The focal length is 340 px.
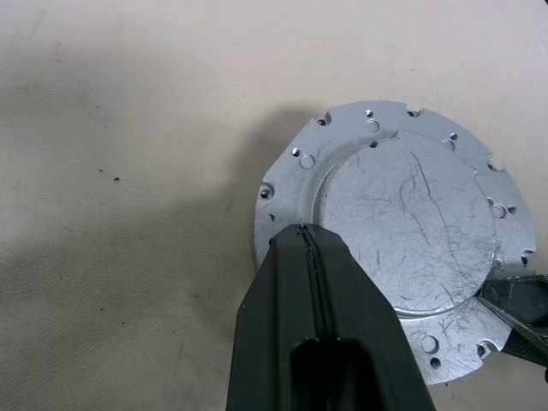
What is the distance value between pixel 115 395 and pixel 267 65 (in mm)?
141

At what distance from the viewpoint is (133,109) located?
5.07 inches

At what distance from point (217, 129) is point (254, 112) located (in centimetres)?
1.9

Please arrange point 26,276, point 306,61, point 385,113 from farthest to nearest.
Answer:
point 306,61
point 385,113
point 26,276

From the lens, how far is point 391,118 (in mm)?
122

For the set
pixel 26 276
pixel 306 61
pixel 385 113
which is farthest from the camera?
pixel 306 61

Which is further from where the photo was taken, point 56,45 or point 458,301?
point 56,45

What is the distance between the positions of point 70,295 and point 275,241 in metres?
0.064

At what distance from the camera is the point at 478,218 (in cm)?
11.0

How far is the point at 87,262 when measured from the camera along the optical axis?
103 millimetres

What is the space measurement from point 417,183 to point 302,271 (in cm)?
6.2

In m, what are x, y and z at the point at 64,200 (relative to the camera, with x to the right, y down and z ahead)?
(-0.065, -0.002, 0.106)

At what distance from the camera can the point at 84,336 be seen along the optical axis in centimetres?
9.6

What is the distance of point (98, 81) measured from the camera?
12.6 centimetres

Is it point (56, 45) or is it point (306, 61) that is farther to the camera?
point (306, 61)

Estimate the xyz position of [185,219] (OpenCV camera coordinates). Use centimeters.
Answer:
(-3.1, 0.5, 12.2)

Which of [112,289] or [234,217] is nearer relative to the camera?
[112,289]

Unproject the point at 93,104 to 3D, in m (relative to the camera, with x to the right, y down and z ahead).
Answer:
(-0.065, -0.037, 0.122)

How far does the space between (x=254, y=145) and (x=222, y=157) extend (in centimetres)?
1.6

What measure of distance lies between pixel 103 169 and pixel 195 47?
0.231 feet

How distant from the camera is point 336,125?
118 mm

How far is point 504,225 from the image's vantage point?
0.380 feet

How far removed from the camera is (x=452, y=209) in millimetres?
109
